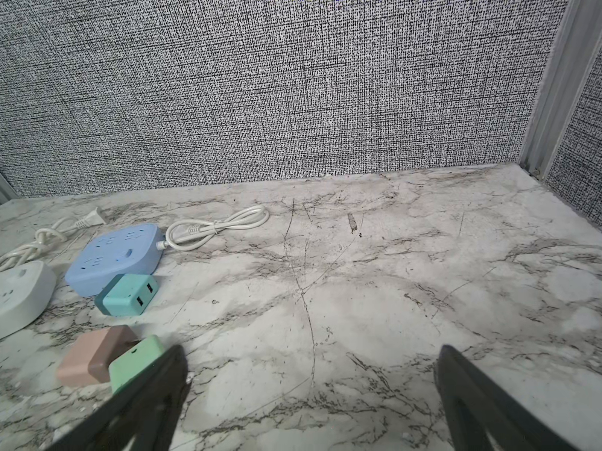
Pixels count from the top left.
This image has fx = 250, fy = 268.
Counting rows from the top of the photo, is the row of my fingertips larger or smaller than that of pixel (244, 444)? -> The row number is smaller for the fingertips.
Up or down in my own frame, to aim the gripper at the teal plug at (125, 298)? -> The gripper should go down.
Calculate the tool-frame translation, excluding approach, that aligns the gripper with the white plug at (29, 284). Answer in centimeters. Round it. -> You'd move 34 cm left and 12 cm down.
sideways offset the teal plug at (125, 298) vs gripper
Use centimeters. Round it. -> Maybe 20 cm left.
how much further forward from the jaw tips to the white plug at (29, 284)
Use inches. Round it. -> 7 in in the pointing direction.
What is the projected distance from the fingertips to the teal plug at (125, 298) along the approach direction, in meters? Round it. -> 0.15 m ahead.
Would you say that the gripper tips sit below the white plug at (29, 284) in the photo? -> Yes.
